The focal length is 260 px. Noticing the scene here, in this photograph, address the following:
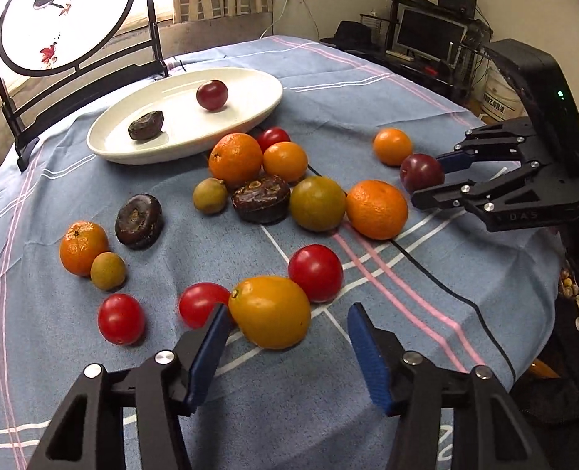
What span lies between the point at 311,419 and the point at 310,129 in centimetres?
26.2

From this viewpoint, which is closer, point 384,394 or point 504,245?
point 384,394

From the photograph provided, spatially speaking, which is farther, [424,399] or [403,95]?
[403,95]

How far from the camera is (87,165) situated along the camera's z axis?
0.24 m

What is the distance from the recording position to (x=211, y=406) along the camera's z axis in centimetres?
10.2

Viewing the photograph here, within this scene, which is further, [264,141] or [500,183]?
[264,141]

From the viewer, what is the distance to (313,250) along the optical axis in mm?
137

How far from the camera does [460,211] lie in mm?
191

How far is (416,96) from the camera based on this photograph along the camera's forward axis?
360 millimetres

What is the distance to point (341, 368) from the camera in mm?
116

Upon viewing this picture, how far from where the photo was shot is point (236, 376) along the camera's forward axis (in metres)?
0.11

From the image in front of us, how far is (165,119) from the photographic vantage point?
0.928 feet

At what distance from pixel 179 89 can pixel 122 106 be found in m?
0.10

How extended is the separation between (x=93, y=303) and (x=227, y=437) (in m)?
0.13

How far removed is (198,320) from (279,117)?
239 mm

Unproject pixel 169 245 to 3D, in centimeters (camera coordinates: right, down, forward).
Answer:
(-8.2, 0.7, 16.1)

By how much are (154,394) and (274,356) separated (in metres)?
0.08

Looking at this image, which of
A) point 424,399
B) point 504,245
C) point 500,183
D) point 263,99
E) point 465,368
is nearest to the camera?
point 424,399

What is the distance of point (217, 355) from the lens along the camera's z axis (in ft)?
0.30

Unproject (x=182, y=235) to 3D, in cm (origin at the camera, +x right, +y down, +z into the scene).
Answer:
(-7.6, 0.0, 17.0)

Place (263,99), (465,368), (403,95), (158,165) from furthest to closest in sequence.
(403,95)
(263,99)
(158,165)
(465,368)

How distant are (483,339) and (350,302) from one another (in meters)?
0.09

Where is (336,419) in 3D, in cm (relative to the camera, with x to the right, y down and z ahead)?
(2.2, 8.7, 9.6)
